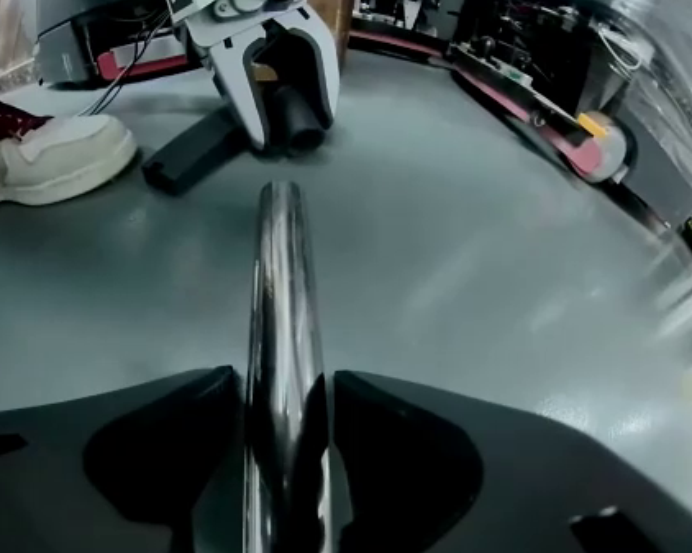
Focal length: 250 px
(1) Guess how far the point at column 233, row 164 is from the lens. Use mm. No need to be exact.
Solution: Close to 187 millimetres.
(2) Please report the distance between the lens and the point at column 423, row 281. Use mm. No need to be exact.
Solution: The camera is 170 millimetres from the point at column 423, row 281.
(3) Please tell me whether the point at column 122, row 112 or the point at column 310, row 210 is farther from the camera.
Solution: The point at column 122, row 112, by depth.
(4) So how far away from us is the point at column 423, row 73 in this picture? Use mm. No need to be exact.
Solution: 581 millimetres, roughly.
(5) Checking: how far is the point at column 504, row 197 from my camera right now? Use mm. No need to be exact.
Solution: I'd estimate 269 millimetres.
